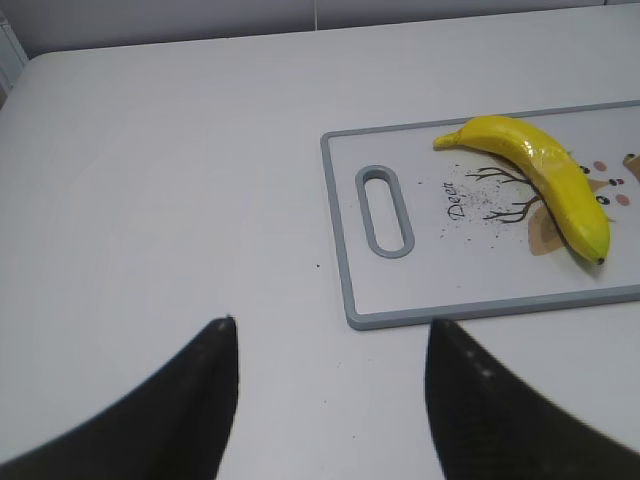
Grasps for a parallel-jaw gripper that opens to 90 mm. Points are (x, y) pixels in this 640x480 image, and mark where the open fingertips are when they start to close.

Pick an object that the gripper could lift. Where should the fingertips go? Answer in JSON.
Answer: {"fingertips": [[495, 180], [597, 184]]}

